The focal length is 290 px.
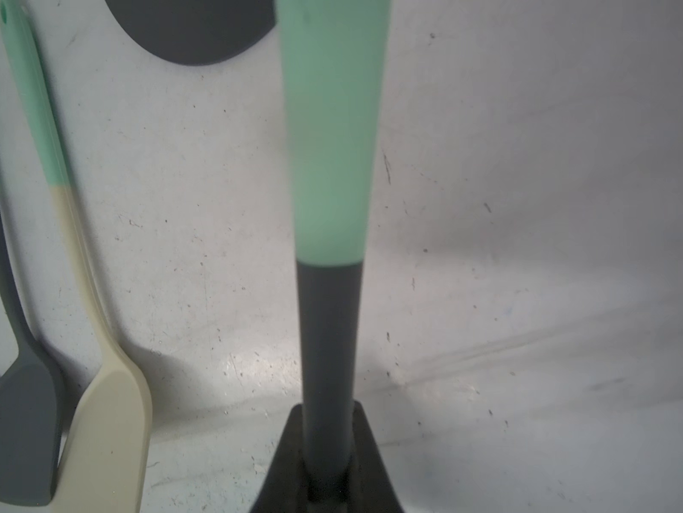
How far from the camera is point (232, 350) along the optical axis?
0.599 ft

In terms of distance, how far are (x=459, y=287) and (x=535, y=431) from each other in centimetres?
8.2

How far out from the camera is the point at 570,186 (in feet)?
0.453

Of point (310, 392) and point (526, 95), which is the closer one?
point (310, 392)

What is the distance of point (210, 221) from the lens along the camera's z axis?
172 millimetres

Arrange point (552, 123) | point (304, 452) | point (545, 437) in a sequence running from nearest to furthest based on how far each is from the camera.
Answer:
point (304, 452) → point (552, 123) → point (545, 437)

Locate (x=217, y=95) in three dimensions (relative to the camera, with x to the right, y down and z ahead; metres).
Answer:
(-0.071, -0.085, 0.159)

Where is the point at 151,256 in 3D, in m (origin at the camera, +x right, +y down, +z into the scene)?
(-0.127, 0.000, 0.183)

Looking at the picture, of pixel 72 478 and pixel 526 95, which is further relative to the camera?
pixel 72 478

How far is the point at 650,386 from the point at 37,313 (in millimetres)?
389

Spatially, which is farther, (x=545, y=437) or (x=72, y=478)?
(x=72, y=478)

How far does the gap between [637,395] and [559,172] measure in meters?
0.107

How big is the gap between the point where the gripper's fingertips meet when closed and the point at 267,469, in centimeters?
13.7

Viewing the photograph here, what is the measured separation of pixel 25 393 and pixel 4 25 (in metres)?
0.238

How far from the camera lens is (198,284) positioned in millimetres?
180

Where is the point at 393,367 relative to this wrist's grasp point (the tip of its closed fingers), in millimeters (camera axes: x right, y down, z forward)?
(34, 8, 71)

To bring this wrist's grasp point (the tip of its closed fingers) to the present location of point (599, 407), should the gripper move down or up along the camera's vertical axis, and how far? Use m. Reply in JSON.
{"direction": "down", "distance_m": 0.019}

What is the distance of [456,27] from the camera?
136 millimetres

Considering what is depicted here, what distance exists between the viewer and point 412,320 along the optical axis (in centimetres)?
16.0

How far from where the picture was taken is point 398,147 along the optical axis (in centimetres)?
14.8

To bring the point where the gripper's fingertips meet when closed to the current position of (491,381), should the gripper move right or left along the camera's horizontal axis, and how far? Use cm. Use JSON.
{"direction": "right", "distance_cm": 8.4}

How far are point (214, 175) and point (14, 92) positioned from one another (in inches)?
6.40

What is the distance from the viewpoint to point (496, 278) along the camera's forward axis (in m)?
0.150

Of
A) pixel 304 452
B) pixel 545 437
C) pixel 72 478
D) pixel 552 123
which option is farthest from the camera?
pixel 72 478

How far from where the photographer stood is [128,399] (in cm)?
18.1

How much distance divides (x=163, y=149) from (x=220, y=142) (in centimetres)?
3.9

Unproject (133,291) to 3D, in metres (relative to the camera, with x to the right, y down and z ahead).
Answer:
(-0.144, 0.022, 0.189)
